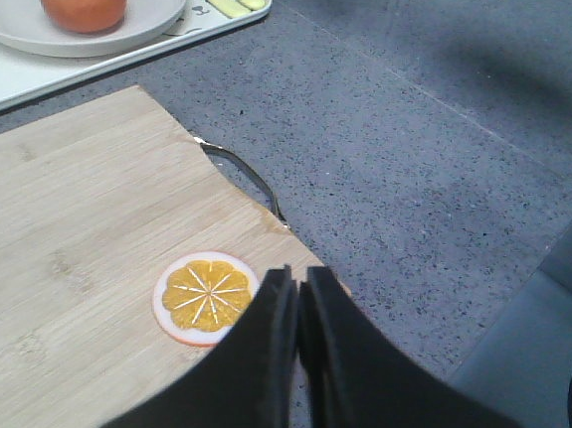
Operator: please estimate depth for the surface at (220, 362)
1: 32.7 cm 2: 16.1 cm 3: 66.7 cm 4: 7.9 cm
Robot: 4
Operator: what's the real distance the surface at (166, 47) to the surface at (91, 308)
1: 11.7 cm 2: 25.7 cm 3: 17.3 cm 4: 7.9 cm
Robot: 2
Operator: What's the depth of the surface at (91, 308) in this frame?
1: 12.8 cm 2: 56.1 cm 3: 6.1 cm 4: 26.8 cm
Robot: 4
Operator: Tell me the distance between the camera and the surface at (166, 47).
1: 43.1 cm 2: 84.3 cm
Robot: 1
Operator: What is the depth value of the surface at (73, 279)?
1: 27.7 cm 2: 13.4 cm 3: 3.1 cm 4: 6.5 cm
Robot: 1
